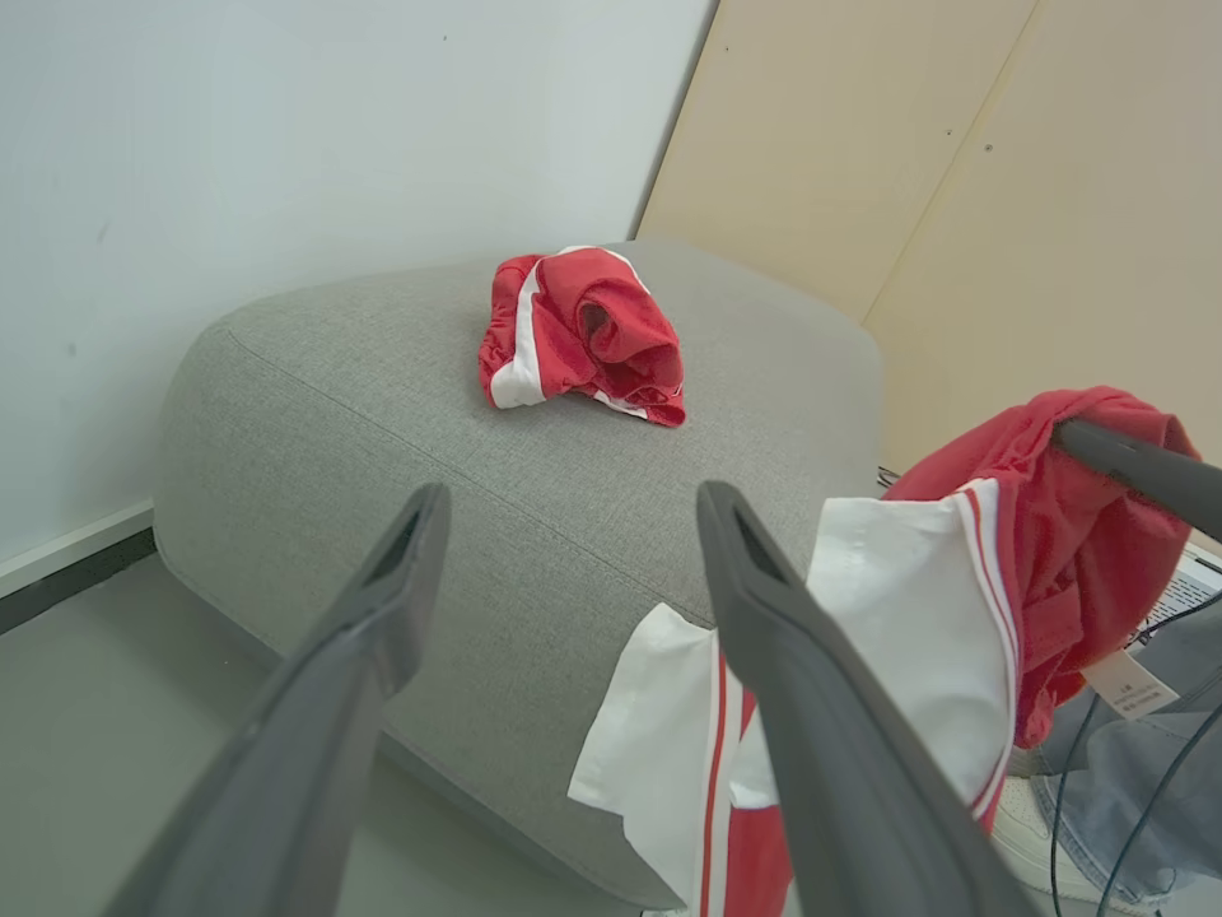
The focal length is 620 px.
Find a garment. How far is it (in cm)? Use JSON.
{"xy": [579, 333], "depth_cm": 46.3}
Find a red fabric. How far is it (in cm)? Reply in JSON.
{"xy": [1094, 543], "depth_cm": 24.9}
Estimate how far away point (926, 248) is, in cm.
118.3
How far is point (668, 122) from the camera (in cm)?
134.3
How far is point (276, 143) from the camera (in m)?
0.59
